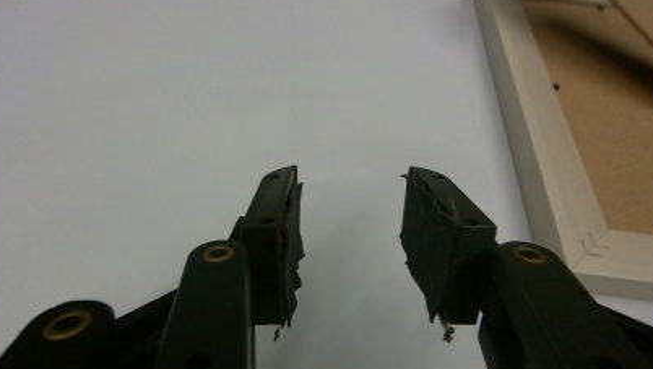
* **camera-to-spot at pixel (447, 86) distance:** 236mm
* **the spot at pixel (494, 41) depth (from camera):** 256mm
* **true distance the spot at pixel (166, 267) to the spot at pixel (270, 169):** 69mm
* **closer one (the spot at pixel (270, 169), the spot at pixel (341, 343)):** the spot at pixel (341, 343)
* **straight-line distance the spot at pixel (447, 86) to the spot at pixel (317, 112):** 91mm
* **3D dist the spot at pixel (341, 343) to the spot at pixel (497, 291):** 86mm
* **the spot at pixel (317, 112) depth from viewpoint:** 215mm
